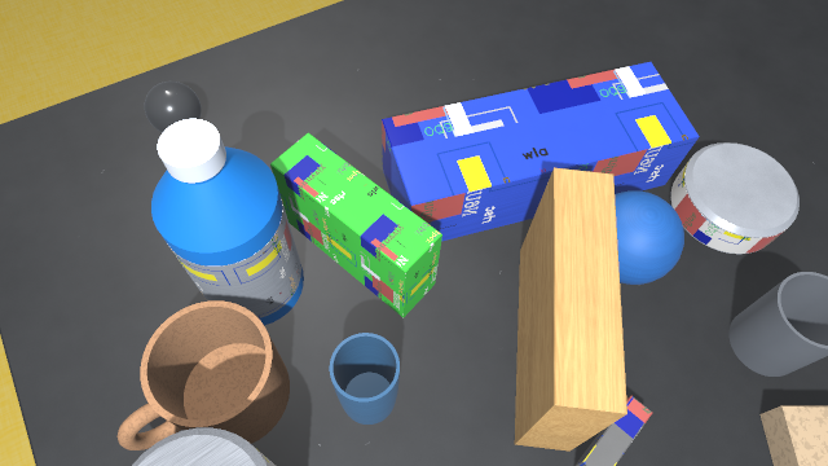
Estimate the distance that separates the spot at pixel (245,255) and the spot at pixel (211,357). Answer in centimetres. ~11.2 cm.
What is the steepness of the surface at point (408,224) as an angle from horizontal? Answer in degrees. ~0 deg.
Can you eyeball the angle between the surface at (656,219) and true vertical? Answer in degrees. ~81 deg.
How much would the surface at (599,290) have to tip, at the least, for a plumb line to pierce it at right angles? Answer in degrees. ~0 deg.
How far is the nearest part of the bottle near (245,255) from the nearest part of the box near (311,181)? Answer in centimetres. ~1.5 cm.
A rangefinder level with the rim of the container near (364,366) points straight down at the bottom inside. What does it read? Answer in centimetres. ~6.9 cm.
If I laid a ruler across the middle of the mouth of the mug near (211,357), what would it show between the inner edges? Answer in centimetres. ~6.6 cm.
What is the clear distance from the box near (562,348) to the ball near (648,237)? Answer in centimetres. ~0.6 cm.
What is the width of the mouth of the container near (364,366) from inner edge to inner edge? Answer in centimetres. ~3.6 cm.
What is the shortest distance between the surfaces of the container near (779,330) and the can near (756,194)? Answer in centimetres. ~4.3 cm.
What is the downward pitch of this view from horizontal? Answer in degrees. ~61 deg.
